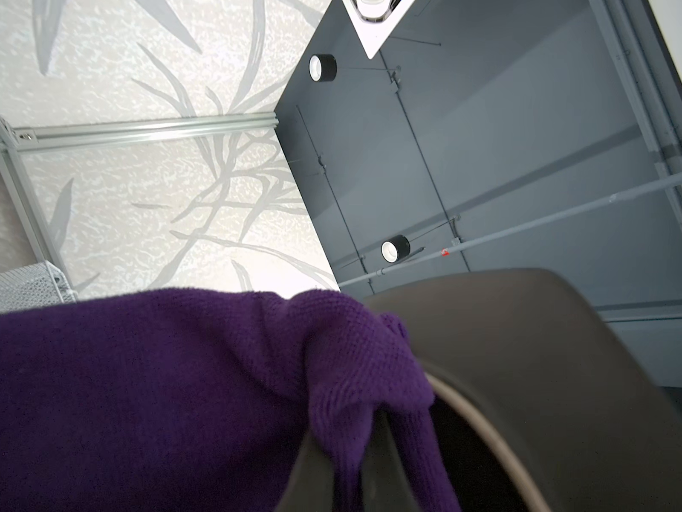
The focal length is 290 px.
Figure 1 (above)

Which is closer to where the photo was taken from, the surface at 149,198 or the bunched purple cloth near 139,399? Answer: bunched purple cloth near 139,399
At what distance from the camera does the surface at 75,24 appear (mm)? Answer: 423
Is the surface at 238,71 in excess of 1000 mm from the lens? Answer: Nope
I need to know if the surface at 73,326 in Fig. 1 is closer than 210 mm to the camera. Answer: Yep
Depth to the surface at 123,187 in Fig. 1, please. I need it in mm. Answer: 634
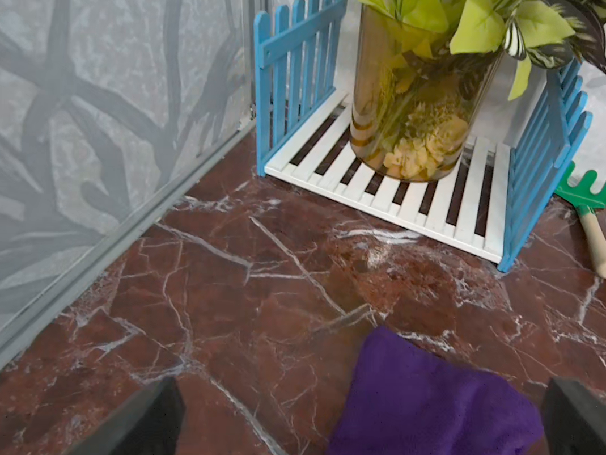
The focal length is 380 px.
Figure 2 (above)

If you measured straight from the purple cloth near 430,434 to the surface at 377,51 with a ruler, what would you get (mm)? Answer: 309
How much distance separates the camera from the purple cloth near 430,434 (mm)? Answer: 260
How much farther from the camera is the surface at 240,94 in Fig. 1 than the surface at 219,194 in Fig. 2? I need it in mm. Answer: 287
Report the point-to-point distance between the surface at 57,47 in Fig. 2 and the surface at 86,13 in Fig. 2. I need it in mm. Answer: 37
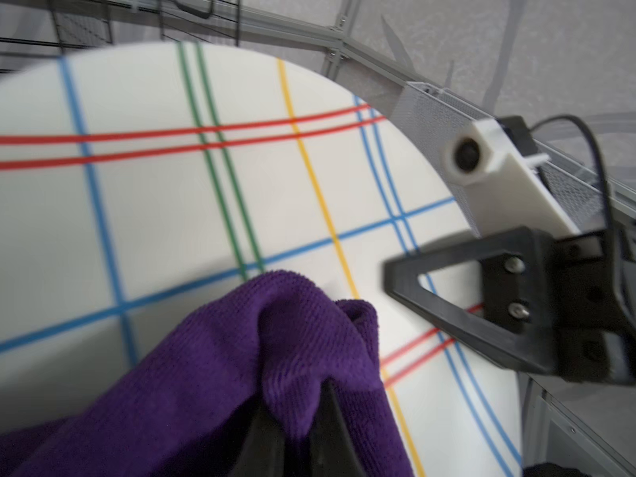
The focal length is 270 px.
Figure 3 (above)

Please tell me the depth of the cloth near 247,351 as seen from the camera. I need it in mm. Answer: 71
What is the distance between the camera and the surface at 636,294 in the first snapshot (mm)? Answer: 1618
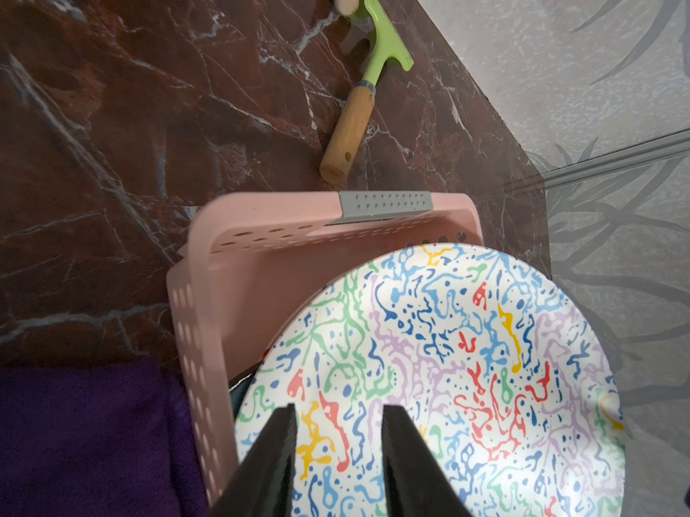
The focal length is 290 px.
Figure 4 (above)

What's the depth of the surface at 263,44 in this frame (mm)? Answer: 209
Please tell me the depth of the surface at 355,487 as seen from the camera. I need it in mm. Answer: 164
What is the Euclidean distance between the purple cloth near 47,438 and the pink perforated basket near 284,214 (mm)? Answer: 113
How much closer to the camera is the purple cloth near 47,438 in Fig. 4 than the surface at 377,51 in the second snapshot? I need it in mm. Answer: 257
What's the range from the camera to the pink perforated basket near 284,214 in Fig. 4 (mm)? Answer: 115
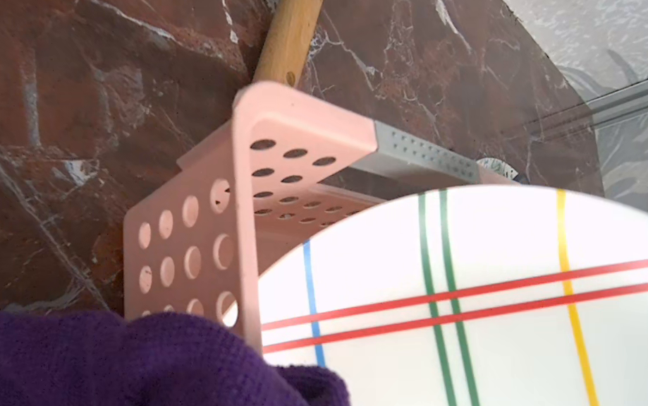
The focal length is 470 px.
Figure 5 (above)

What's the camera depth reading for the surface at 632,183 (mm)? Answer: 823
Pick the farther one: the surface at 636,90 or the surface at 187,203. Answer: surface at 636,90
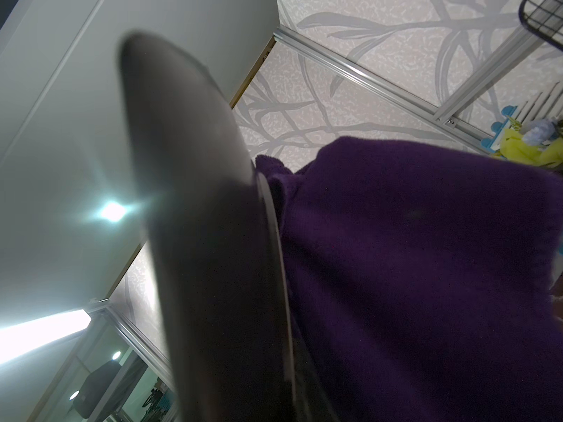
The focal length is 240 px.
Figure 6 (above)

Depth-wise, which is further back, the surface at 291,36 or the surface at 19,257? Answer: surface at 19,257
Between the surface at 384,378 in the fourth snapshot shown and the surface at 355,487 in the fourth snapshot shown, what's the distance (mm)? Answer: 59
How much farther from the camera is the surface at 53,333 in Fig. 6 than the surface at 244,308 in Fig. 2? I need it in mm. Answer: 205
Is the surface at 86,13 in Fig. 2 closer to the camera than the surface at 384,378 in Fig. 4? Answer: Nope
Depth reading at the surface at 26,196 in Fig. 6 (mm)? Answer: 1341
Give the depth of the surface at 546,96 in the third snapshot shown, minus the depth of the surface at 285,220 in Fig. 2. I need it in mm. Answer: 83
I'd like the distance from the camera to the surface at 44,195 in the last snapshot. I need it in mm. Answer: 1429
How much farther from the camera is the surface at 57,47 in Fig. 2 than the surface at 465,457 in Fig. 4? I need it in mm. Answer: 148
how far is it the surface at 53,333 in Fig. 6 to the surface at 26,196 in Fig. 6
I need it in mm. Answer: 1328
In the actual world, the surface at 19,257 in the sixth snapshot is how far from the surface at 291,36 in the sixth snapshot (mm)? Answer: 2118
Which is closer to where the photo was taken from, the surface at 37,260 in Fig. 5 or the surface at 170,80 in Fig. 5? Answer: surface at 37,260 in Fig. 5
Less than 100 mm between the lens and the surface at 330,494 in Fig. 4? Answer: Nope
